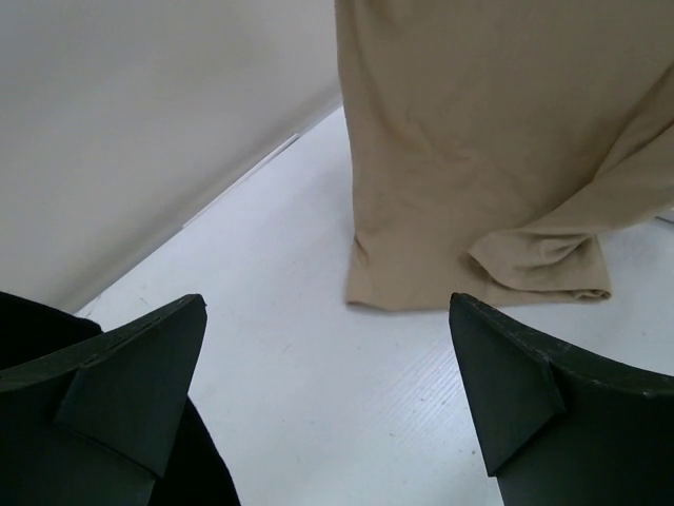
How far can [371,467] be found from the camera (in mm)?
373

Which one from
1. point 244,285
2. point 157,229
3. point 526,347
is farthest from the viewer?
point 157,229

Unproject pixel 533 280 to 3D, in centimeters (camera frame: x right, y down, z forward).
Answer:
(20.1, 2.3, 42.6)

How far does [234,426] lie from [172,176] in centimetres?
36.0

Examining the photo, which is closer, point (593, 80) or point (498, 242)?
point (593, 80)

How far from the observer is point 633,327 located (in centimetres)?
38.6

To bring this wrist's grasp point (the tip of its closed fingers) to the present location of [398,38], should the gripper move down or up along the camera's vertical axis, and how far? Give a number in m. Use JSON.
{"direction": "up", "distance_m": 0.221}

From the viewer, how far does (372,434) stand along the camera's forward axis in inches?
15.30

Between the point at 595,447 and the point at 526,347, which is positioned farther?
the point at 526,347

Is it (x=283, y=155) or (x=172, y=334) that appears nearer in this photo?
(x=172, y=334)

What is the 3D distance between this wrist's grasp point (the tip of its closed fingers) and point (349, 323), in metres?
0.32

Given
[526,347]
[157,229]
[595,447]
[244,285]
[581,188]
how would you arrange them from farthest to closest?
[157,229] > [244,285] > [581,188] > [526,347] > [595,447]

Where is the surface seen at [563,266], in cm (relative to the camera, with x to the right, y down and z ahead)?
(23.2, 0.7, 42.4)

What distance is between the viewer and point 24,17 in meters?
0.39

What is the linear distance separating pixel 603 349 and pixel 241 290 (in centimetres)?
39.9

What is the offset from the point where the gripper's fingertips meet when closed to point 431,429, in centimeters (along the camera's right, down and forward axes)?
(9.0, 14.1, 22.9)

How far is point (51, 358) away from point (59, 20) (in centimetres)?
46.9

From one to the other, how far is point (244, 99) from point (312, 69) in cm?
12.5

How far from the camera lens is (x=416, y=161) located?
18.98 inches

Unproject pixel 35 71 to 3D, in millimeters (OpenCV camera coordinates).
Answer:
(-314, -193, 420)

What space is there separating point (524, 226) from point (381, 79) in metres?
0.22

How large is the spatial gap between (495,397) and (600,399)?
0.150 feet

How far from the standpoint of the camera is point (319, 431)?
0.40 m

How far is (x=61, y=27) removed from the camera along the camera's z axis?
415 mm

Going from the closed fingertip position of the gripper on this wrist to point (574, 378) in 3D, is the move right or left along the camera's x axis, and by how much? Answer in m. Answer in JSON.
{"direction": "right", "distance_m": 0.047}

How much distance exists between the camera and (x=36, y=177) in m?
0.47

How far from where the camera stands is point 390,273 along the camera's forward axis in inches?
18.78
